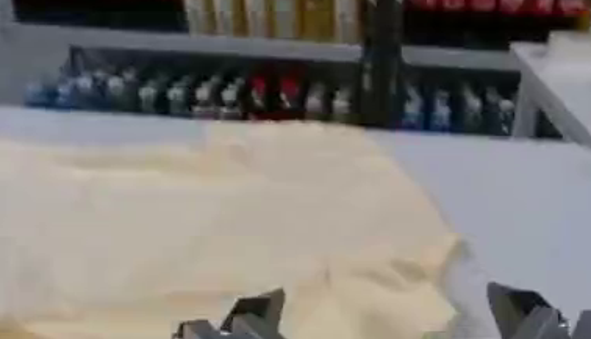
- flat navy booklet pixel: not found
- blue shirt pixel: blue shirt not visible
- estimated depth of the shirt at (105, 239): 15.1in
